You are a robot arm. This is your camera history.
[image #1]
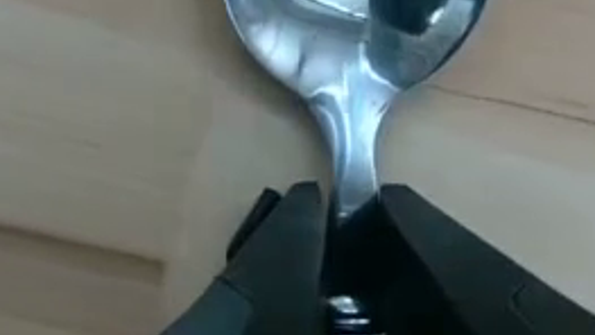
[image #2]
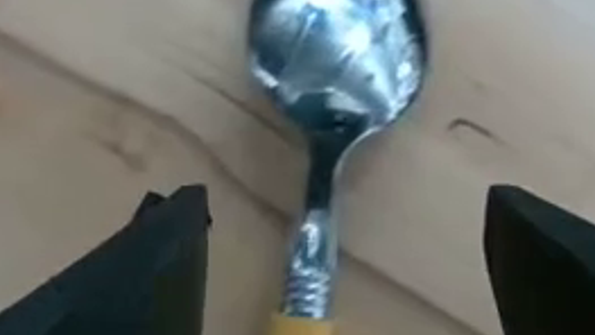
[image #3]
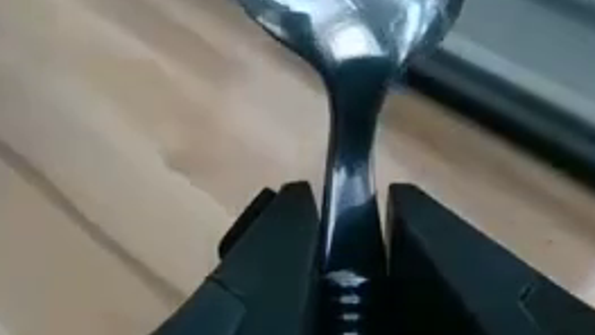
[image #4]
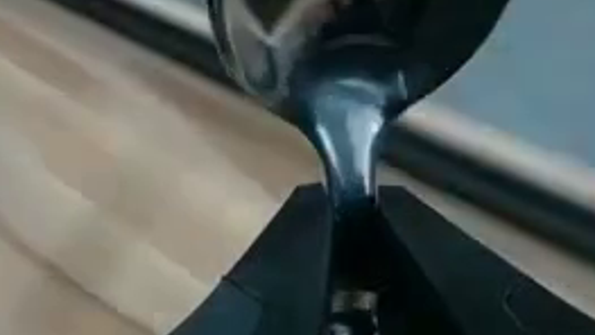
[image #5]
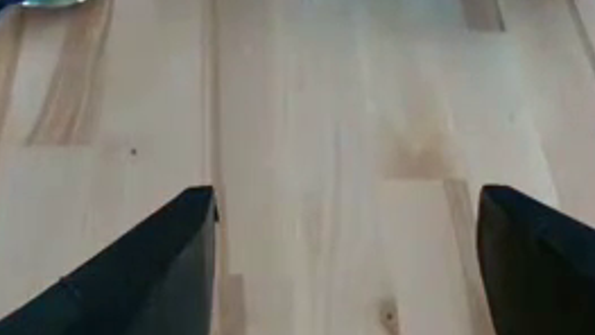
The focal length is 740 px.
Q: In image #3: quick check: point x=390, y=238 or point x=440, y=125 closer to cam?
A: point x=390, y=238
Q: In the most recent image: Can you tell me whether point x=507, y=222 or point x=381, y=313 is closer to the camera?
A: point x=507, y=222
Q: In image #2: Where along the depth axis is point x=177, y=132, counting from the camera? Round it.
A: around 17 centimetres
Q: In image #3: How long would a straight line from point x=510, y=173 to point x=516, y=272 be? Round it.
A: around 23 centimetres
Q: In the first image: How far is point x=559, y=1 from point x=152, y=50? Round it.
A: around 6 centimetres
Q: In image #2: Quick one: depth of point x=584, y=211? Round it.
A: around 17 centimetres
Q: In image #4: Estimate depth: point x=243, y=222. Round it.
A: around 37 centimetres
